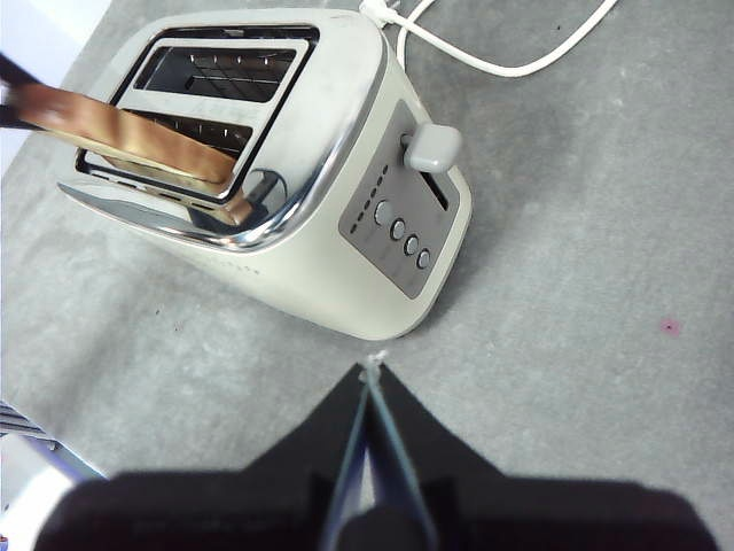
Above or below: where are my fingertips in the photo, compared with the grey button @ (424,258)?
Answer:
below
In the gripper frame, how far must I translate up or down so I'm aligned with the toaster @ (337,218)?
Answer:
up 3 millimeters
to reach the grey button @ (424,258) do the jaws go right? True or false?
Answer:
true
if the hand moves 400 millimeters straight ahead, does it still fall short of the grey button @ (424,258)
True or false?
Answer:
false
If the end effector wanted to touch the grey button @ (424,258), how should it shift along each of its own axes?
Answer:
right 33 millimeters, then down 43 millimeters, then forward 209 millimeters
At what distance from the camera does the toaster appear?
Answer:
about 266 millimeters
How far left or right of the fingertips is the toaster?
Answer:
left 19 millimeters
